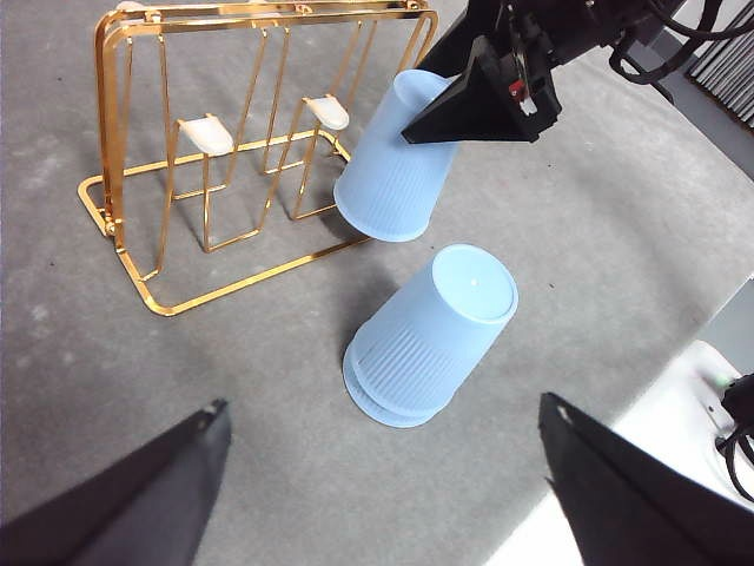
For the next grasp on the cupholder seen at (113, 177), shift left or shift right? left
how far forward must the claw go to be level with the cupholder seen at (113, 177) about 0.245 m
vertical offset of the cupholder seen at (113, 177) from the tool axis in the gripper frame? 0.014 m up
